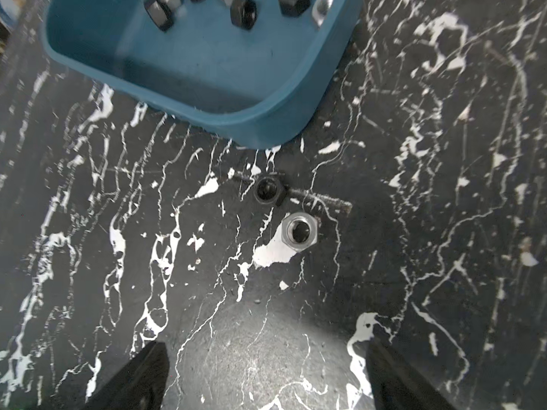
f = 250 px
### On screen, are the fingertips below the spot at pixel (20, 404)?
No

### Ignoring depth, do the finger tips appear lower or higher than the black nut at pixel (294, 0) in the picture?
Lower

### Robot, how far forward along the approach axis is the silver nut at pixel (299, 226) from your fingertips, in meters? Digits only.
0.091

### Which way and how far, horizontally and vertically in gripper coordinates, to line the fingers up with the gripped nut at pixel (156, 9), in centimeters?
10.7 left and 13.9 up

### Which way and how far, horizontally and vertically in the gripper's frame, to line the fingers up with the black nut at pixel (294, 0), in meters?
0.019 right and 0.136 up

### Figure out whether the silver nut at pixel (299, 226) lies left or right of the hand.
right

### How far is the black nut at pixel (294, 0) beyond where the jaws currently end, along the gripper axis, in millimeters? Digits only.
178

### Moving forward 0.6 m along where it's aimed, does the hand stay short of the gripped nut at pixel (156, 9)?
No

